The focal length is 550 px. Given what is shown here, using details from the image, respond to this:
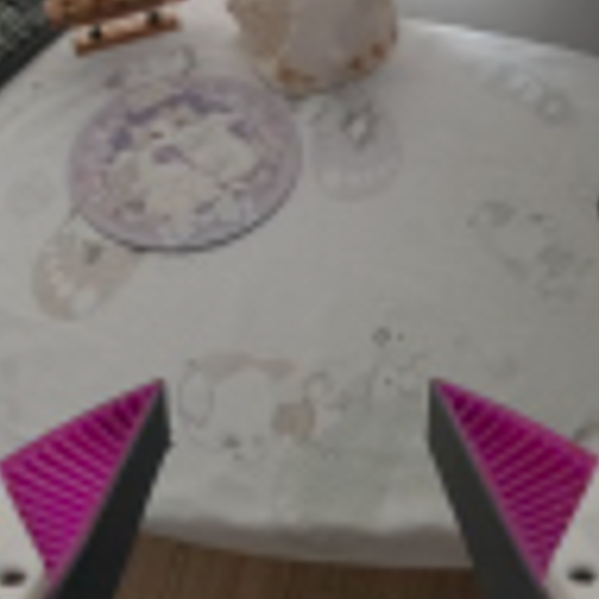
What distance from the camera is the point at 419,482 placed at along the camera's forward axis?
14.59 inches

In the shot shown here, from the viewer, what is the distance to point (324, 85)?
0.543 meters

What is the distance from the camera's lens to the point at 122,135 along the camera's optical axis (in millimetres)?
503

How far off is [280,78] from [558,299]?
1.153 feet

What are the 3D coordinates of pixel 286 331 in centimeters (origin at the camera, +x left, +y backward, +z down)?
(1.0, -42.3, 2.5)

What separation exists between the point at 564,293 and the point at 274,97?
34.5cm

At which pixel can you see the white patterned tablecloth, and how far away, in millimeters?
(356, 267), 452 millimeters

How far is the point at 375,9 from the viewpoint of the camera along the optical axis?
52.0 cm

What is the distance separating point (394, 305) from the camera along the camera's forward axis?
43.7 centimetres

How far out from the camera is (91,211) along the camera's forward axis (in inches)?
18.13

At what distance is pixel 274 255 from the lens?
1.492 feet

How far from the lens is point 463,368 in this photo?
41.4 cm

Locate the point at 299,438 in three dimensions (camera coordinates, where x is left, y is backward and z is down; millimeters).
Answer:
(0, -384, 99)

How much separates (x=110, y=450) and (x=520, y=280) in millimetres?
408

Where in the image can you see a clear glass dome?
[324, 9]

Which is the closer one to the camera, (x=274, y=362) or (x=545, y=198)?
(x=274, y=362)

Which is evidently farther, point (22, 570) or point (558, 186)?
point (558, 186)

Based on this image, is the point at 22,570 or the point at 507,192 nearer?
the point at 22,570

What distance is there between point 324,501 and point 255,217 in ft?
0.791
